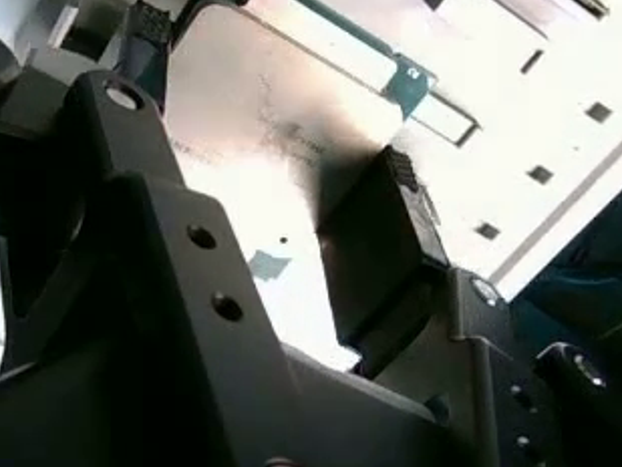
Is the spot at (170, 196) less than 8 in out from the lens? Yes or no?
Yes.

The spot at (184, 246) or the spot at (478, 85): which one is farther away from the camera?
The spot at (478, 85).

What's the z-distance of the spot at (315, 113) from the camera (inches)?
5.9 in.

